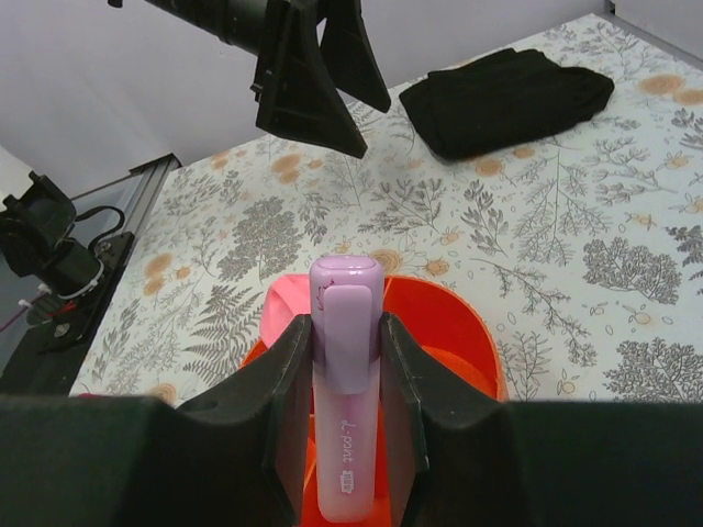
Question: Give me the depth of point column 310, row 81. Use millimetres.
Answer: Somewhere near 303 millimetres.

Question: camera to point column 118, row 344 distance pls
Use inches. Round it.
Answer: Roughly 18 inches.

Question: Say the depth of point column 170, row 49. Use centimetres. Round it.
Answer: Maybe 66 centimetres.

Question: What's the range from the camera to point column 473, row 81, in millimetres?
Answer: It's roughly 552 millimetres from the lens.

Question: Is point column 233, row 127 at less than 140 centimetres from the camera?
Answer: yes

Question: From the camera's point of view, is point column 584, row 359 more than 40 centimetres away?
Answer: no

